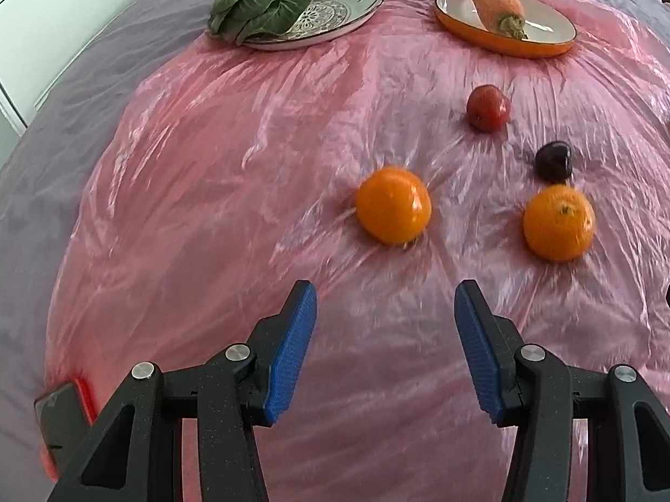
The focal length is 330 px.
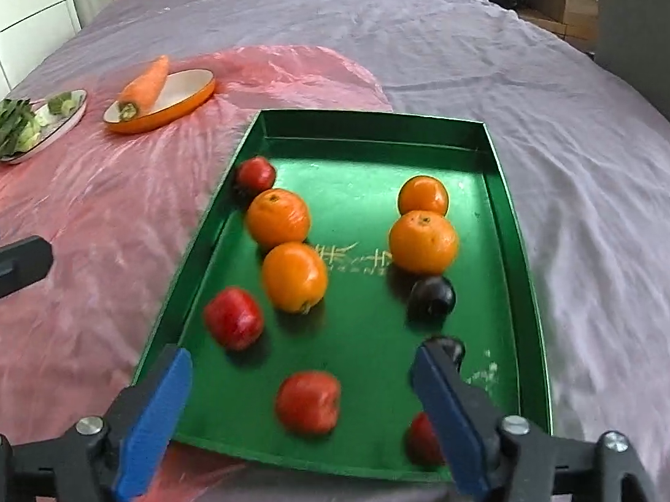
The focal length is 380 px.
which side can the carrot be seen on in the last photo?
Left.
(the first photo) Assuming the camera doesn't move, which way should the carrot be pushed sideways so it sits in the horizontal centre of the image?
Left.
